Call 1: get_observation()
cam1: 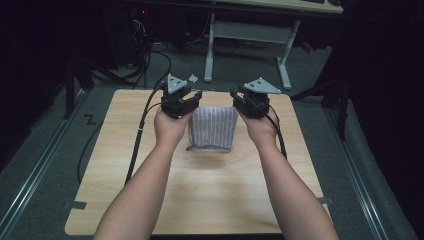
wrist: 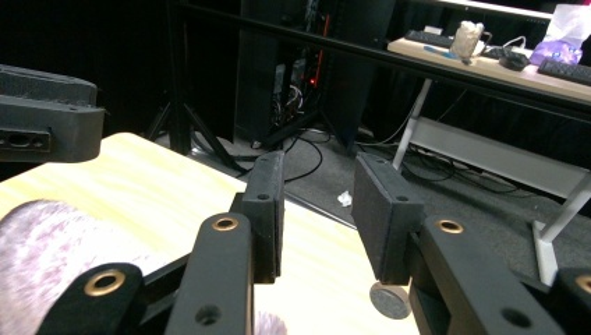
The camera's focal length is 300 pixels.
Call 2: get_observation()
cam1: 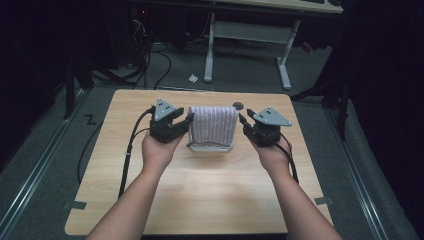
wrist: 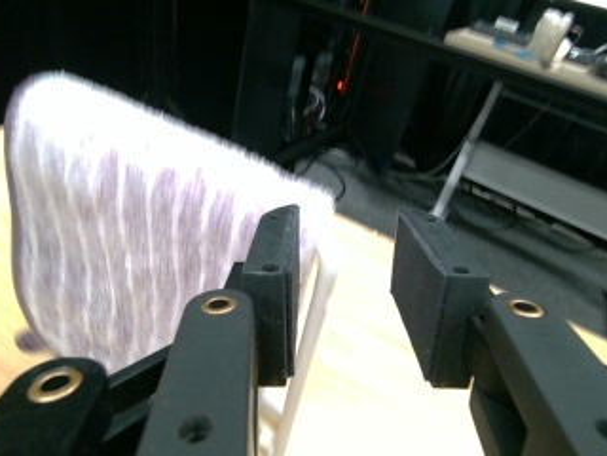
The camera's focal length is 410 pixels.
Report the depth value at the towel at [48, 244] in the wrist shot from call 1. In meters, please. 0.133 m.
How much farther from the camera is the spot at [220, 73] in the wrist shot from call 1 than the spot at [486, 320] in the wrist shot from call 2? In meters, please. 1.279 m.
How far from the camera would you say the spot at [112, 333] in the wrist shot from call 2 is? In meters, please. 0.193 m.
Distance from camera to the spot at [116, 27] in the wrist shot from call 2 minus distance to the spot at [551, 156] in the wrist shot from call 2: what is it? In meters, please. -0.404 m.
